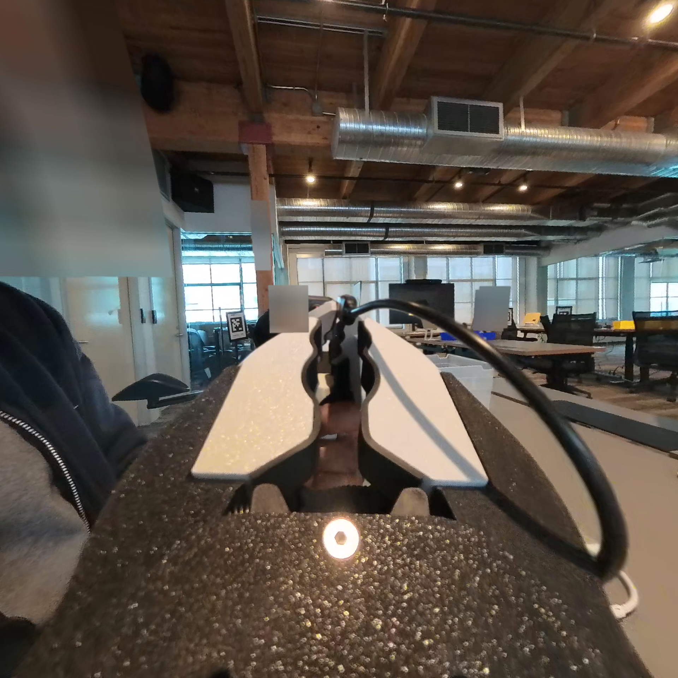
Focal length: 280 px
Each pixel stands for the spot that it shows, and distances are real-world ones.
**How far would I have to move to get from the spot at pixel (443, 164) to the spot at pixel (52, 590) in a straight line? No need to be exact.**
Looks like 3.6m.

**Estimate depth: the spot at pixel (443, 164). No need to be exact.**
The depth is 3.0m.

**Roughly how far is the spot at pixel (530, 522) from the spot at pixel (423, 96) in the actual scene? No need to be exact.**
Roughly 4.2m in a straight line.

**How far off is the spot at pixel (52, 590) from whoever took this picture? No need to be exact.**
Roughly 0.2m from the viewpoint.

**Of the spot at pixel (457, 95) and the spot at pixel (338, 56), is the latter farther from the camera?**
no

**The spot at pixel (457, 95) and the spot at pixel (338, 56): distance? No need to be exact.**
It comes to 1.4m.

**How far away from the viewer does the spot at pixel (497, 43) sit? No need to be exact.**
It's roughly 2.6m from the lens.

